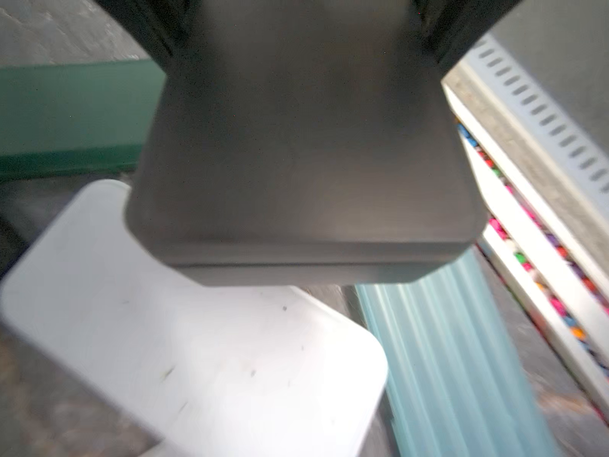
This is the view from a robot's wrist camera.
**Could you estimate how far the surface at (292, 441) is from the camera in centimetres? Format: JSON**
{"answer_cm": 12}

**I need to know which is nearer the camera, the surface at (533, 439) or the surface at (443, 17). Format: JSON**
{"answer": "surface at (443, 17)"}

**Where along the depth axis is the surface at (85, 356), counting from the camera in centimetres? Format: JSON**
{"answer_cm": 13}

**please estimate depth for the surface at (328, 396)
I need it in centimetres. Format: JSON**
{"answer_cm": 13}

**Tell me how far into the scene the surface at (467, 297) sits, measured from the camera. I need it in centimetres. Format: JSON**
{"answer_cm": 15}

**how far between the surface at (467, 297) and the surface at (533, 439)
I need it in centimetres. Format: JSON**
{"answer_cm": 7}

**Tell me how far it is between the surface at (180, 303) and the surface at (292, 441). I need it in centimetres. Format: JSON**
{"answer_cm": 8}

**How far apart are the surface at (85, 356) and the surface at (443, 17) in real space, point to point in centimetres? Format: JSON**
{"answer_cm": 20}

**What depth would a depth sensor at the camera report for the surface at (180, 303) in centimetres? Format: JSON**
{"answer_cm": 14}

